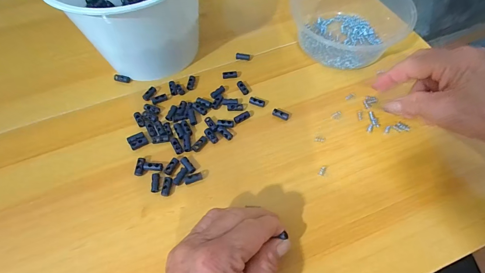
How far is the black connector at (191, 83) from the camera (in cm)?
33.3
